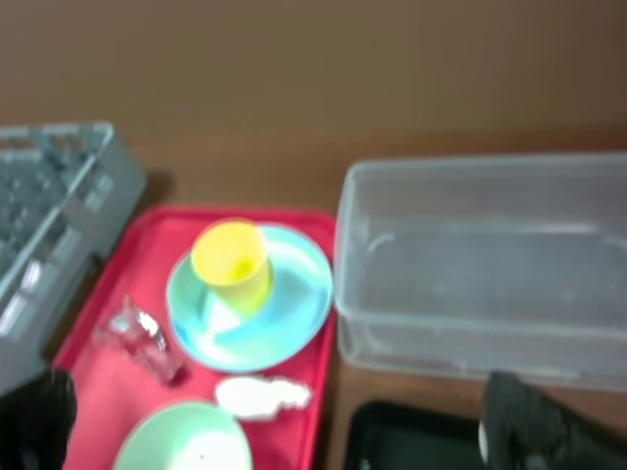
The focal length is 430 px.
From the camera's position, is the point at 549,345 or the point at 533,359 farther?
the point at 533,359

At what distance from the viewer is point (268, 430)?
15.44 inches

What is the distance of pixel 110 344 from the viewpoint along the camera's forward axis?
1.544ft

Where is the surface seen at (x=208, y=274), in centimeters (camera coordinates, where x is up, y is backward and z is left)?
(-4.0, -41.8, 10.6)

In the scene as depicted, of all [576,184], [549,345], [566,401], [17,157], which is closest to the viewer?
[549,345]

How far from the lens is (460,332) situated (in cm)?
34.9

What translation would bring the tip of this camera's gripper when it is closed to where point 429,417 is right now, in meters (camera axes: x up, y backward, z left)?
(-0.120, -0.273, -0.105)

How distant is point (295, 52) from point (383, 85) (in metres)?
0.127

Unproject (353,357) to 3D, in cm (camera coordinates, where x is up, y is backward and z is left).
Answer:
(-12.1, -42.4, -3.8)

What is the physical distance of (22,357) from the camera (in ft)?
1.423

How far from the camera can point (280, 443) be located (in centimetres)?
38.4

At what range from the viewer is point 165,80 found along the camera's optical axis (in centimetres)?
62.1

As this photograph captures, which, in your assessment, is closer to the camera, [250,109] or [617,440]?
[617,440]

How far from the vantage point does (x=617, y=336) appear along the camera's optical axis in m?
0.313

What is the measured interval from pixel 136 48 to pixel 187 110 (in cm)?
11.5

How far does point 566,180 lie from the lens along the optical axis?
1.434 feet

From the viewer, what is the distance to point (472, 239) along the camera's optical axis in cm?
49.7

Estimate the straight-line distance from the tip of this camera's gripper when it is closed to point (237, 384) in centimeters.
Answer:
32.6

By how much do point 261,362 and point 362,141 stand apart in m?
0.368

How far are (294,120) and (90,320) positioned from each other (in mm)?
401

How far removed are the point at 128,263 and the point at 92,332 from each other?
4.02 inches

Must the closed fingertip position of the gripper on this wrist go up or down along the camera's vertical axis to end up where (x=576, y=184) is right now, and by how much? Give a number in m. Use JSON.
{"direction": "up", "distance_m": 0.084}

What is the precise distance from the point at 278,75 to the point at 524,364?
0.460 m

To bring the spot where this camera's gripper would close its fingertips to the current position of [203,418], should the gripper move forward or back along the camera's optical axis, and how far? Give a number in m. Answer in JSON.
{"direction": "forward", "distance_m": 0.281}

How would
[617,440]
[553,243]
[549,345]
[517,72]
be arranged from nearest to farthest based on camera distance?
[617,440] → [549,345] → [553,243] → [517,72]

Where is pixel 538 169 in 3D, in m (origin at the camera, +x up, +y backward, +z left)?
(0.064, -0.431, -0.219)

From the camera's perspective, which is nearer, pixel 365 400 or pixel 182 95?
pixel 365 400
